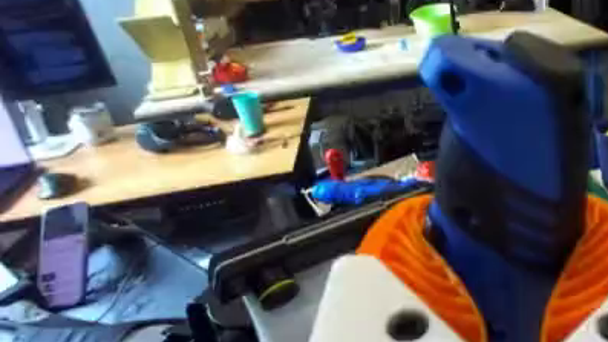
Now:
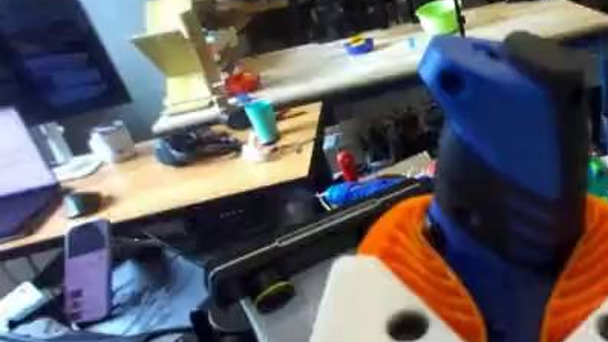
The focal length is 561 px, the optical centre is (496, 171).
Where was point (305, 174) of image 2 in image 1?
[290, 168]
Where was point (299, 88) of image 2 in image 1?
[288, 82]
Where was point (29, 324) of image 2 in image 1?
[6, 307]
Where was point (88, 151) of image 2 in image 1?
[66, 131]
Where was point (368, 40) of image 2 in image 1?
[360, 39]
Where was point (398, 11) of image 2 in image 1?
[391, 12]
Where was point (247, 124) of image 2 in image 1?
[233, 115]
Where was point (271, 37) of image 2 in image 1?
[261, 29]
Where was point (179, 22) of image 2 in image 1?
[170, 7]
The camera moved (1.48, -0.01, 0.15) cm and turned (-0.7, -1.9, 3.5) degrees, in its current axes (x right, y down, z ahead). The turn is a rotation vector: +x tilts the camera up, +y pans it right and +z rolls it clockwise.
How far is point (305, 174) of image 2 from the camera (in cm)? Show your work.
Same point in image 1: (290, 168)
Lens distortion: small
Without the rotation = (290, 168) rotated by (0.7, 1.9, -3.5) degrees = (311, 173)
Disparity in x = 311 − 305 = 6 px, too small to triangulate
Depth ≈ 143.6 cm
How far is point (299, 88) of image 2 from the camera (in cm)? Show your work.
Same point in image 1: (288, 82)
Lens distortion: small
Without the rotation = (288, 82) rotated by (0.7, 1.9, -3.5) degrees = (303, 88)
Disparity in x = 303 − 299 = 4 px, too small to triangulate
Depth ≈ 207.2 cm
